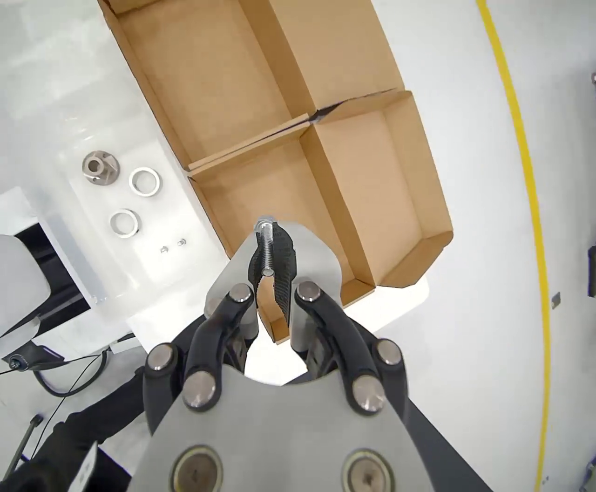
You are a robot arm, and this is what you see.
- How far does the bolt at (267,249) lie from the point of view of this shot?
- Its depth is about 12.6 centimeters.
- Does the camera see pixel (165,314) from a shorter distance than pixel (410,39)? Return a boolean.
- true
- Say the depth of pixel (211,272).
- 42.1 centimeters.
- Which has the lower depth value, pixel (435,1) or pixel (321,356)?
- That would be pixel (321,356).
